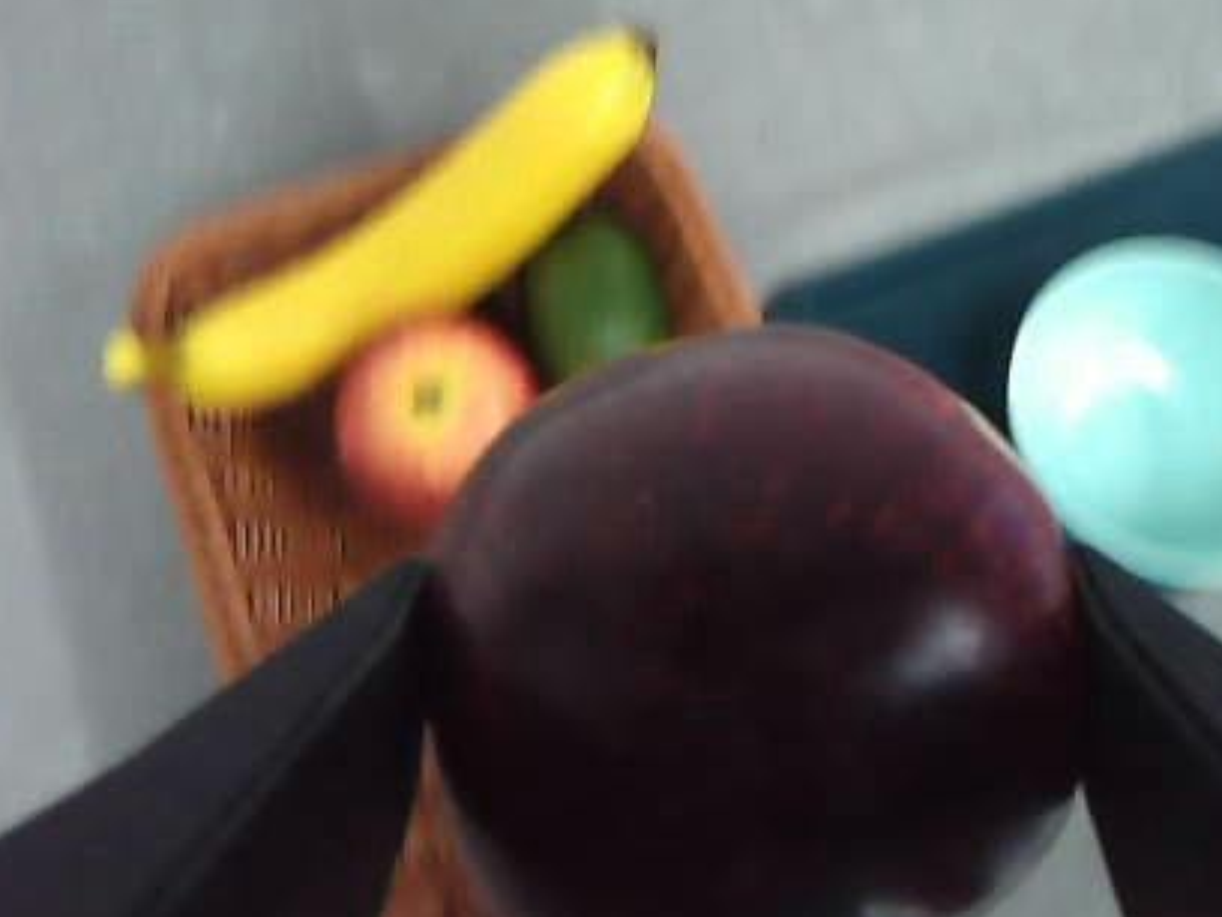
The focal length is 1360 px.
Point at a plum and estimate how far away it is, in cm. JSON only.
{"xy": [753, 621], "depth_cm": 9.6}
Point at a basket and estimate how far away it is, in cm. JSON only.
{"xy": [283, 546], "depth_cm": 45.5}
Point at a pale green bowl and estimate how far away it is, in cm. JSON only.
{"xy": [1181, 391], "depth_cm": 52.3}
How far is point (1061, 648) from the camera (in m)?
0.105
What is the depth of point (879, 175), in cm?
57.1
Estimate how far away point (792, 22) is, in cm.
60.0
